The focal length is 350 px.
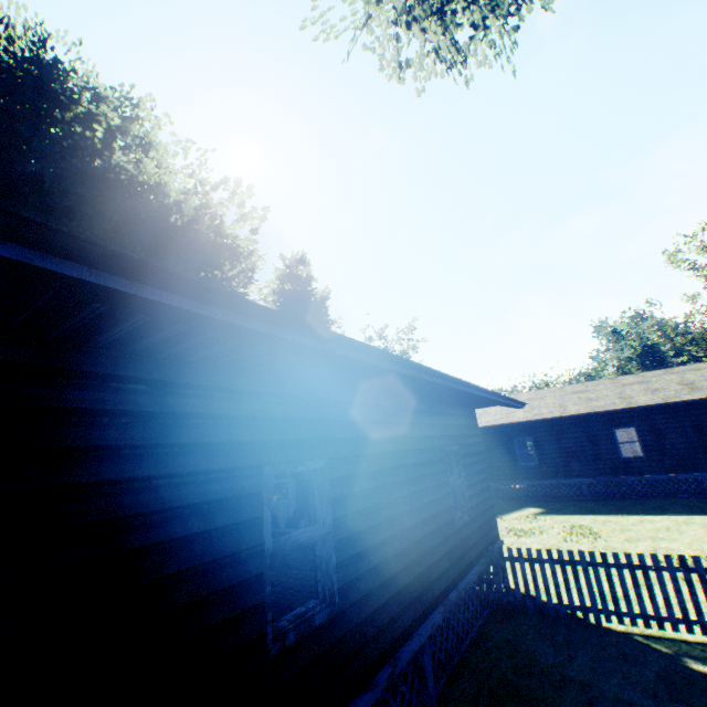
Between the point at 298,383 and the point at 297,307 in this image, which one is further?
the point at 297,307

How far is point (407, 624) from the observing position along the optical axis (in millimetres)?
4895

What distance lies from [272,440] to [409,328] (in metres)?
50.6

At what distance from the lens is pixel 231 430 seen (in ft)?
10.8

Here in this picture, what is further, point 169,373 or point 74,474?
point 169,373

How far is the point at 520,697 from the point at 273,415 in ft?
18.1

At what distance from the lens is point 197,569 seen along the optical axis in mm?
2738

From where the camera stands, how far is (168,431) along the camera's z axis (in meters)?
2.81

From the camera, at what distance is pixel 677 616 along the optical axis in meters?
6.17

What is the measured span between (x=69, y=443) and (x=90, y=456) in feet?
0.50

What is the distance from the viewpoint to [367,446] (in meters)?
5.12

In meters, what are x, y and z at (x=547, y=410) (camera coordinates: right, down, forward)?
(11.41, 3.35, 20.80)

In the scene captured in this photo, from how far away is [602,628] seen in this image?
21.7ft

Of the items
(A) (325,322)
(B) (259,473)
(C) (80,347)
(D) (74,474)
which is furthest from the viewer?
(A) (325,322)

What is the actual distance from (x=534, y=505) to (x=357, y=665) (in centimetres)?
1858

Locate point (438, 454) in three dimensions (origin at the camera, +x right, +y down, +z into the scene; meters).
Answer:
(1.73, 2.07, 7.23)

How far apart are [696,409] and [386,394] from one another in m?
19.9

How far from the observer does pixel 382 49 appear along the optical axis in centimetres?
1093

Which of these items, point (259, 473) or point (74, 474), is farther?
point (259, 473)

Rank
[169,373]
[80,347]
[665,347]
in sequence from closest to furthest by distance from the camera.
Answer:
[80,347]
[169,373]
[665,347]

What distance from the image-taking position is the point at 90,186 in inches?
519

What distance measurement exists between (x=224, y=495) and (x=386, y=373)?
6.27 feet

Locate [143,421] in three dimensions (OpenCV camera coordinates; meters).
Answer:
(-1.59, 0.51, 2.67)
